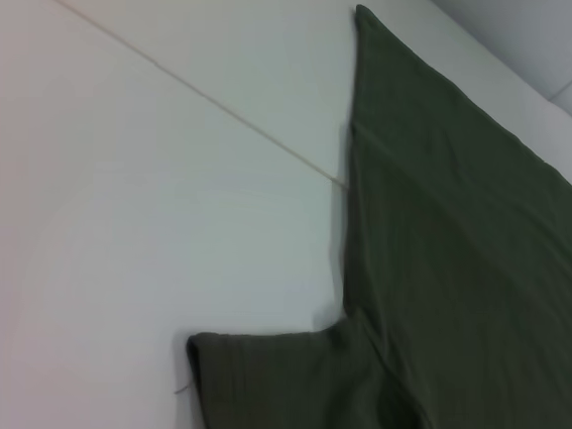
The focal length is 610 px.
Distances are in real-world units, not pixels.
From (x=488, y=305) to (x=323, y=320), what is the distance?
16.0cm

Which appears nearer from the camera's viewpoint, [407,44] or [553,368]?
[553,368]

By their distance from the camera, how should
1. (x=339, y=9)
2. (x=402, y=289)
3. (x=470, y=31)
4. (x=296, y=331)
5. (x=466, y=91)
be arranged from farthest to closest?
(x=470, y=31), (x=466, y=91), (x=339, y=9), (x=402, y=289), (x=296, y=331)

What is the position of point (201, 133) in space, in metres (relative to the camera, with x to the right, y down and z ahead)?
(-0.045, -0.043, 0.322)

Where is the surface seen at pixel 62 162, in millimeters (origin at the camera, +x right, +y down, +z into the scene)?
(-90, -21, 247)

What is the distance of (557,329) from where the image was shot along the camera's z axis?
17.66 inches

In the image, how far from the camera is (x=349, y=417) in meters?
0.262

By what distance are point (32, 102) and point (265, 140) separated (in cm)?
13.9

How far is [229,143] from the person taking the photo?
1.095ft

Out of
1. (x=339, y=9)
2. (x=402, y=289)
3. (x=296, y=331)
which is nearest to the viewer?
(x=296, y=331)

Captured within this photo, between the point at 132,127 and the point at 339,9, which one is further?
the point at 339,9

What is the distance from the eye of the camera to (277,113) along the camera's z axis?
39.0 centimetres

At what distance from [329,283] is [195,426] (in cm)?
12.1

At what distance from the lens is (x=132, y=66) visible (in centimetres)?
32.0

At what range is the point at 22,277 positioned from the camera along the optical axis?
0.204 metres

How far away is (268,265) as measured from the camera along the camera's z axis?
29.1 centimetres

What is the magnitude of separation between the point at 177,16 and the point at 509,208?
32.9cm

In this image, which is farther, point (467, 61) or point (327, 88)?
point (467, 61)

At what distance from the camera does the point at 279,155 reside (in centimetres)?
36.0

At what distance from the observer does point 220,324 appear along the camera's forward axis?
24.8cm

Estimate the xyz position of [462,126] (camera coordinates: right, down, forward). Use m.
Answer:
(0.171, -0.085, 0.601)

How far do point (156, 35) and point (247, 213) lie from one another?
0.412 ft

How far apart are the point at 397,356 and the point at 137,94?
7.23 inches
